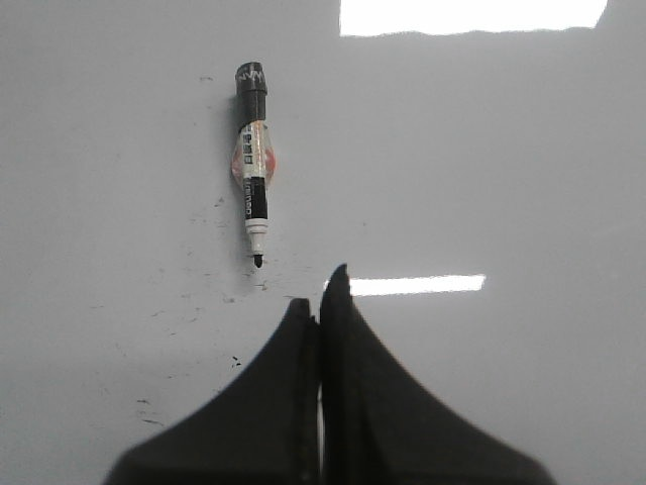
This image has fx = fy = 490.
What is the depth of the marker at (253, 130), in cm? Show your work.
Real size ≈ 13.1 cm
Edges: (253, 62), (253, 257)
Size in pixels = 257 - 62 = 195 px
Depth = focal length * real size / size in pixels = 490 * 13.1 / 195 = 32.9 cm
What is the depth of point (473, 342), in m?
0.33
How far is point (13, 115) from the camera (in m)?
0.34
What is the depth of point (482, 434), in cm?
6.7
